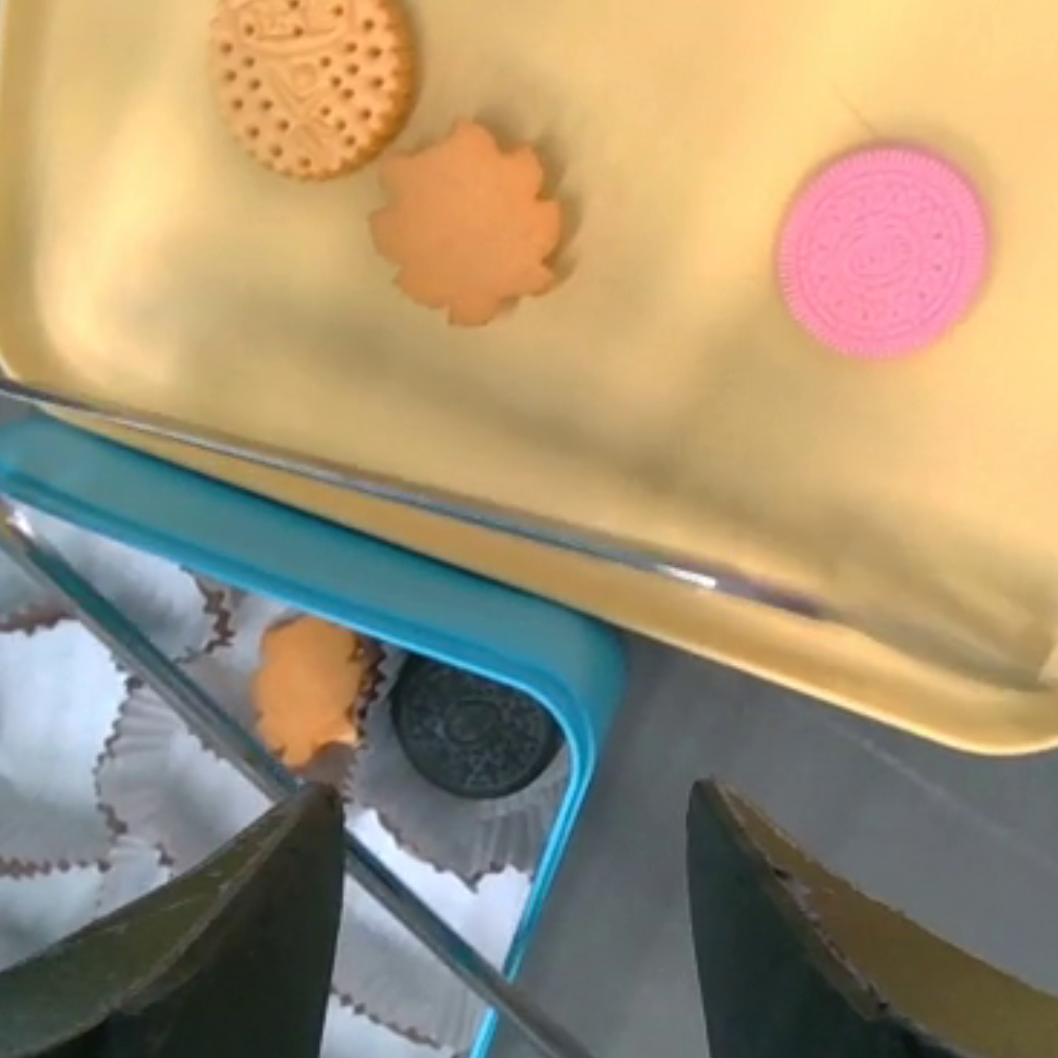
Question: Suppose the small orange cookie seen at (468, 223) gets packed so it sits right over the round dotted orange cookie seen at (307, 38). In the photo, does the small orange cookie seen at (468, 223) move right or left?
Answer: left

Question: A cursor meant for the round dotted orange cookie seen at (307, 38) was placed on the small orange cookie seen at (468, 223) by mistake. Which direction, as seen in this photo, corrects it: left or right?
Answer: left

